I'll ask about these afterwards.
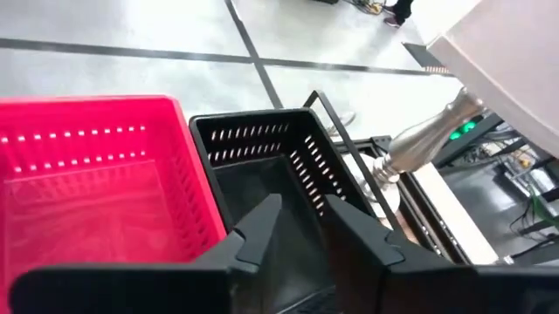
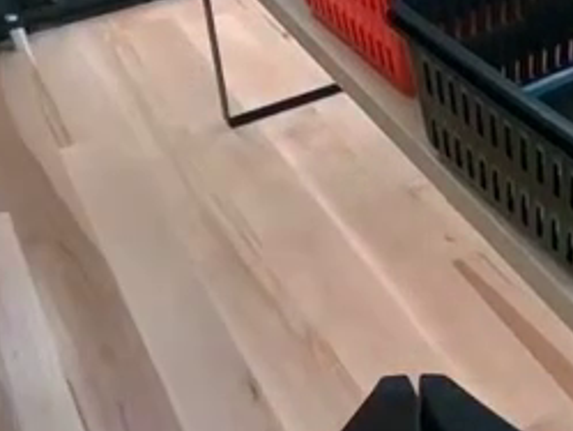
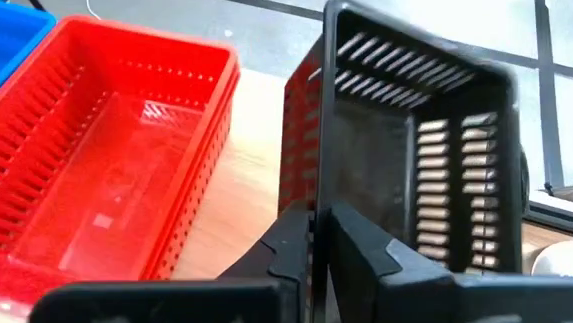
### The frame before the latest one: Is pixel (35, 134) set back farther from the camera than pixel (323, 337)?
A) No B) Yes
B)

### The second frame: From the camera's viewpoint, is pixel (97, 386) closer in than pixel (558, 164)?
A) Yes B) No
B)

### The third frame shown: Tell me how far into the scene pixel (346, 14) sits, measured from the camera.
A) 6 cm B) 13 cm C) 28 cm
B)

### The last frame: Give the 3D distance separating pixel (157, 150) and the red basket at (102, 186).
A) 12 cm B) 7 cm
B)

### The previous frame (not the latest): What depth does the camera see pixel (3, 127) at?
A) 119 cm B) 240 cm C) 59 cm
C)

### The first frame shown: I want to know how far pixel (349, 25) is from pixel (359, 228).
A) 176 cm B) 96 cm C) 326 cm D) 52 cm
C)

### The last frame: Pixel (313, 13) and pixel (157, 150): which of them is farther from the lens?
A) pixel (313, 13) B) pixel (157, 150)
A)

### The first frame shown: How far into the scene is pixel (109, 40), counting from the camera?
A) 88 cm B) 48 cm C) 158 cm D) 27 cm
C)

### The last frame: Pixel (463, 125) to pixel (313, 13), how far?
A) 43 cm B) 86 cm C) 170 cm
C)

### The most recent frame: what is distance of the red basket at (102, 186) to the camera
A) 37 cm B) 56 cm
A)

